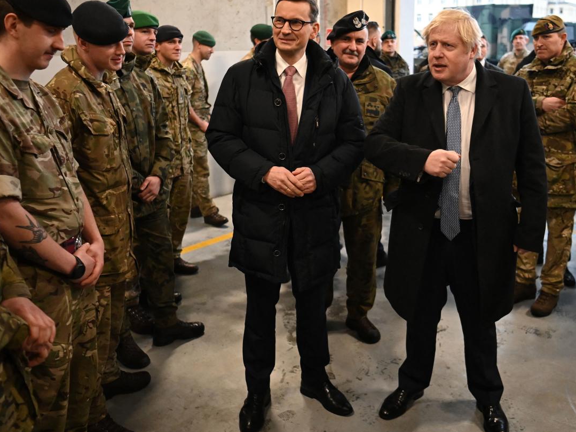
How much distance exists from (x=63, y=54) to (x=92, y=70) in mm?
130

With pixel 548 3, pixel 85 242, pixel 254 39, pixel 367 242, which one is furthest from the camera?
pixel 548 3

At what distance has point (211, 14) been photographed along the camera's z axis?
626cm

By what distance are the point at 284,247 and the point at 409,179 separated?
62cm

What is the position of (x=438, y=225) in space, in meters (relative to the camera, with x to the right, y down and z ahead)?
(0.67, 0.04, 2.34)

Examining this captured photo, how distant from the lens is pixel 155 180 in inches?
118

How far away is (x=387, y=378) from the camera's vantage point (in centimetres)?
290

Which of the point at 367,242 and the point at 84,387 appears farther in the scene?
the point at 367,242

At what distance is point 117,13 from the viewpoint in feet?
7.90

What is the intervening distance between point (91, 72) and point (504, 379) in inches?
103

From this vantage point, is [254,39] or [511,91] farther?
[254,39]

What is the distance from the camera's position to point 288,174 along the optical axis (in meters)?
2.22

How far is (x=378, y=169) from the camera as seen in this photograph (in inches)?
126

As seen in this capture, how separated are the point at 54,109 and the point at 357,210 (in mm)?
1758

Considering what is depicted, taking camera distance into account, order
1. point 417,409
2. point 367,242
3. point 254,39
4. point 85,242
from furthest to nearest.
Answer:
point 254,39
point 367,242
point 417,409
point 85,242

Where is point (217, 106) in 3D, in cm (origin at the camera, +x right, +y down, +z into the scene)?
(-32, -50, 240)

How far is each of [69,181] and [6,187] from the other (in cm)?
31

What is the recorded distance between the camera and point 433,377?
2893mm

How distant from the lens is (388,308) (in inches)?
147

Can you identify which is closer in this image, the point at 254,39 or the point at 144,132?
the point at 144,132

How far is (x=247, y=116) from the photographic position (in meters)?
2.35

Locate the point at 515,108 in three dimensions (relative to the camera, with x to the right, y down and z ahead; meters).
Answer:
(0.95, -0.45, 2.17)

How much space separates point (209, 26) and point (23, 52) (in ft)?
15.9
